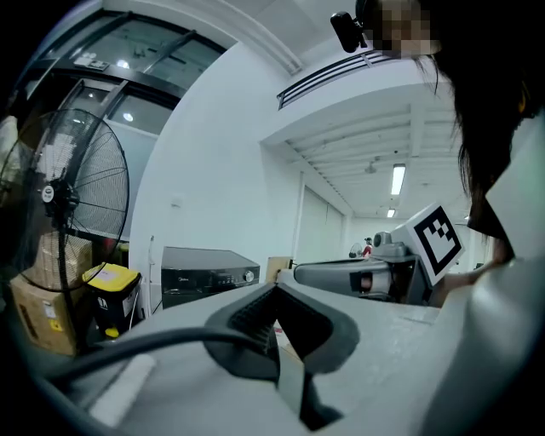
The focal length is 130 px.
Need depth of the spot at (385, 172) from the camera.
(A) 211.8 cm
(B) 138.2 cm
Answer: (A)
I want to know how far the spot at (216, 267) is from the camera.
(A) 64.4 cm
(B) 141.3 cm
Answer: (A)
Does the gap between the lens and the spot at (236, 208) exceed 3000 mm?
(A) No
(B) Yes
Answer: (A)
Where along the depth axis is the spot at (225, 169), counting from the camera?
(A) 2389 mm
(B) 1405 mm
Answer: (B)
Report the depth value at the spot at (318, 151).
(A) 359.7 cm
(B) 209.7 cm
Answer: (B)
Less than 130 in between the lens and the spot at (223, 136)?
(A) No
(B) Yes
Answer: (B)
